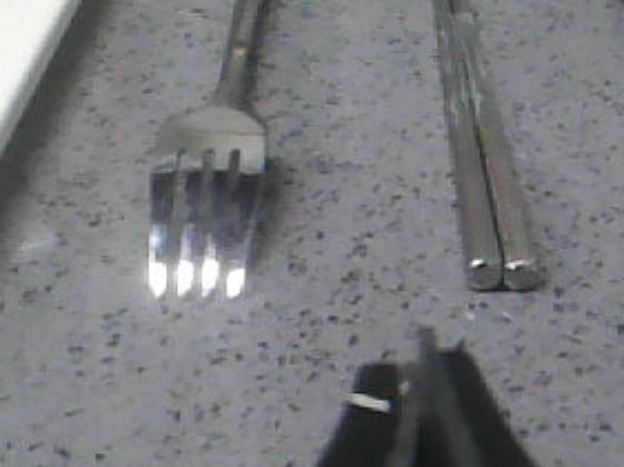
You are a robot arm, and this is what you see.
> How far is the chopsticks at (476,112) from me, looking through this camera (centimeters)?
about 26.4 centimeters
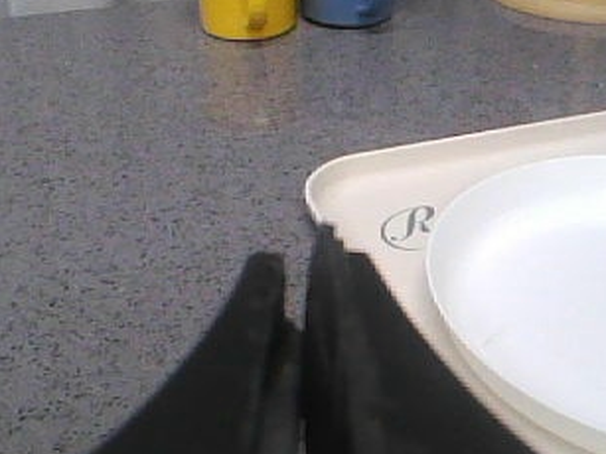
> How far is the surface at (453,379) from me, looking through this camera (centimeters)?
about 8.9 centimeters
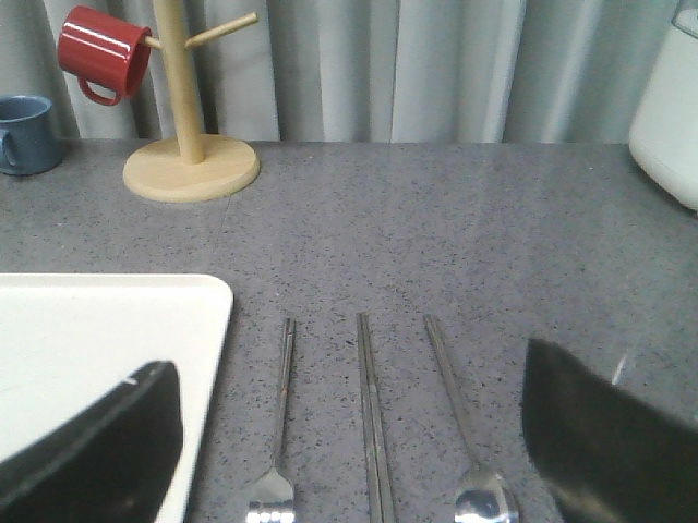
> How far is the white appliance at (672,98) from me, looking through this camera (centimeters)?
about 54.1 centimeters
